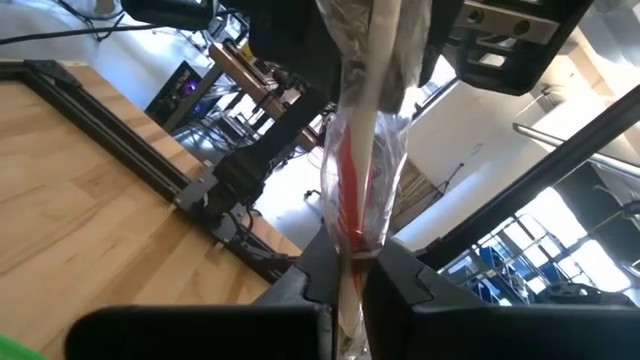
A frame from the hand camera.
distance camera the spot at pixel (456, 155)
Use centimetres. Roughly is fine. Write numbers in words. Four hundred forty centimetres
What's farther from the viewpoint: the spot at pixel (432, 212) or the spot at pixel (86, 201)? The spot at pixel (432, 212)
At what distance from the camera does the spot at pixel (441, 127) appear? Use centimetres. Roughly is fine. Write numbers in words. Four hundred thirty-nine centimetres
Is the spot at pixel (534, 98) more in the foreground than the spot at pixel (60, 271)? No
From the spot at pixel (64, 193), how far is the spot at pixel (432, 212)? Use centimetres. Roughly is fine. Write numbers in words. Four hundred forty-eight centimetres
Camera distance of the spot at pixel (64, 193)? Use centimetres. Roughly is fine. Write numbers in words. Forty-three centimetres
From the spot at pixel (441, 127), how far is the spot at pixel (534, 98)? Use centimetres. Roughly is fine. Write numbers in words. One hundred fifteen centimetres
